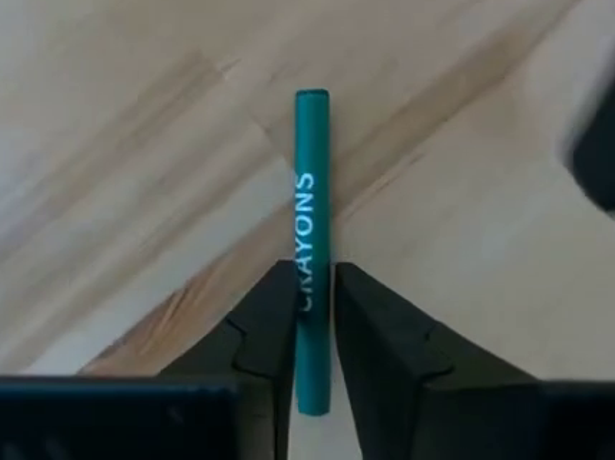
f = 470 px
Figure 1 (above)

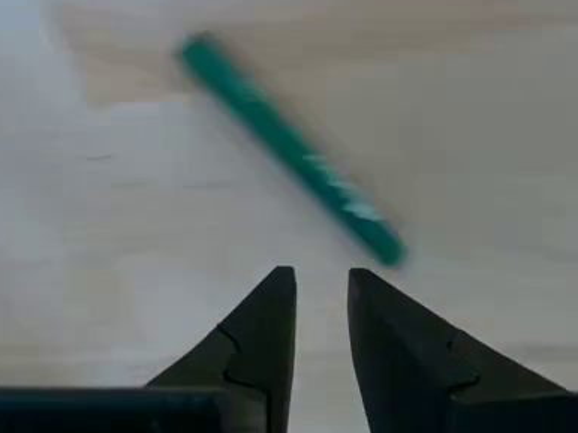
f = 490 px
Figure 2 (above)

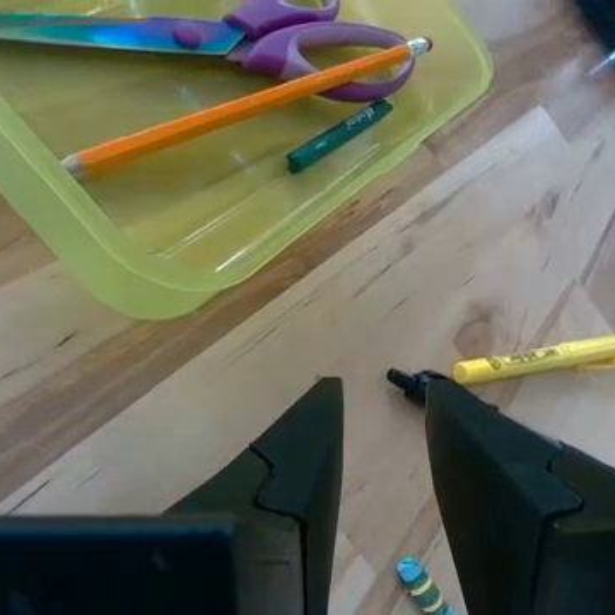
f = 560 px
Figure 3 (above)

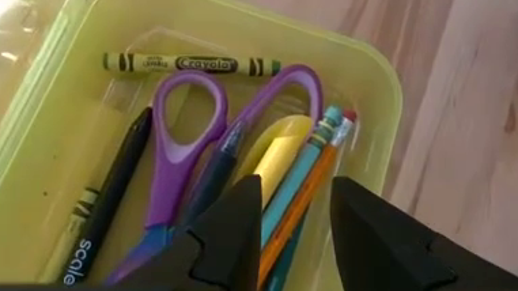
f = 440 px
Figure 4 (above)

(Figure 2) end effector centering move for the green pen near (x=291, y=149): 0.8 centimetres to the left / 2.9 centimetres up
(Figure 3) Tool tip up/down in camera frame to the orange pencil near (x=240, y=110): up
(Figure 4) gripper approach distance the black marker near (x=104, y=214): 6.5 centimetres
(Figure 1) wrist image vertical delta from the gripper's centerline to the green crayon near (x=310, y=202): 2.0 centimetres up
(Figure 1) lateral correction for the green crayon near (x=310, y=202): 0.3 centimetres to the left
